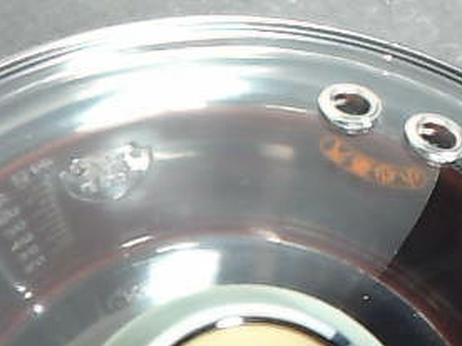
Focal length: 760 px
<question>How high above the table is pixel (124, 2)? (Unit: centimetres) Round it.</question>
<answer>Its height is 0 centimetres.</answer>
